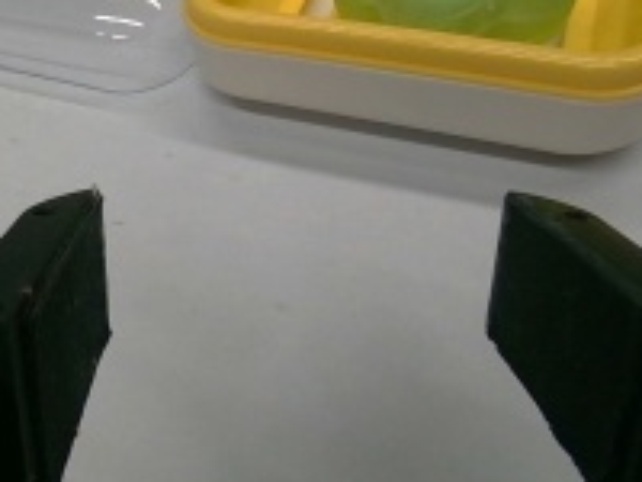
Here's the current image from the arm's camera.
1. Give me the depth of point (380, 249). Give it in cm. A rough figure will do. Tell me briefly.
Close to 18 cm.
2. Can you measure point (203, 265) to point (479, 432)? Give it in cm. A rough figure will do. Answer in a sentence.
They're about 8 cm apart.
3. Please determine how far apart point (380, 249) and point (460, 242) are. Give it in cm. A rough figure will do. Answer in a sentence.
They're about 2 cm apart.
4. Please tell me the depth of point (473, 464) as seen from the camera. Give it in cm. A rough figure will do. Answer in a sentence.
It's roughly 15 cm from the lens.
